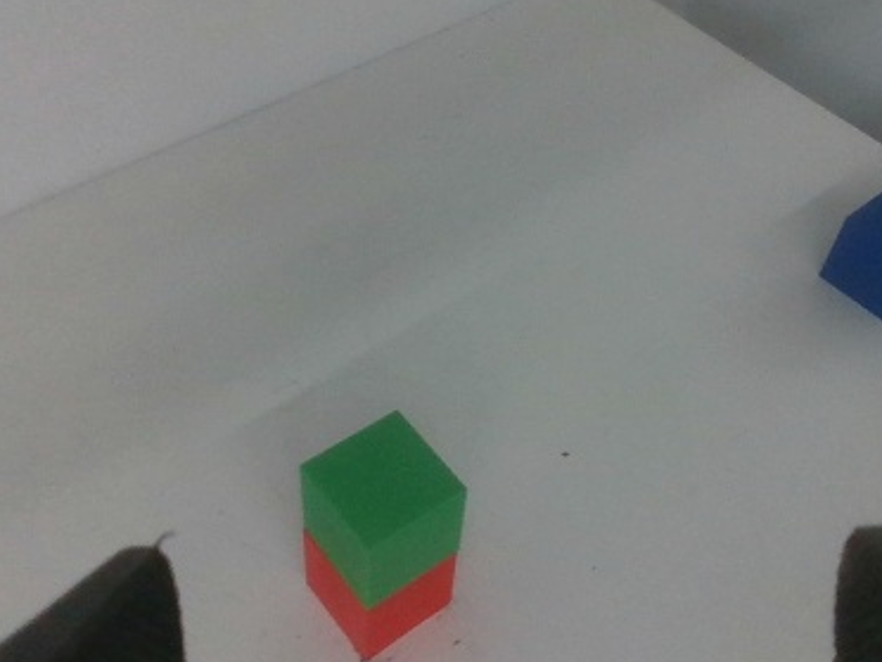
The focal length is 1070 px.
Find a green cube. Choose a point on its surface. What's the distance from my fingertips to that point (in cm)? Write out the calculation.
Where the fingertips would meet: at (517, 605), depth: about 11.9 cm
Green cube: at (385, 494), depth: about 43.3 cm
Forward = object depth - fingertip depth = 43.3 - 11.9 = 31.4 cm
Right of the fingertips: about -4.3 cm
Down from the fingertips: about 3.1 cm
Total distance = sqrt(forward^2 + right^2 + down^2) = sqrt(31.4^2 + (-4.3)^2 + 3.1^2) = 31.8 cm
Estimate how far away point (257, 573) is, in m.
0.522
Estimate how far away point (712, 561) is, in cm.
54.0
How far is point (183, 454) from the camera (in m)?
0.566
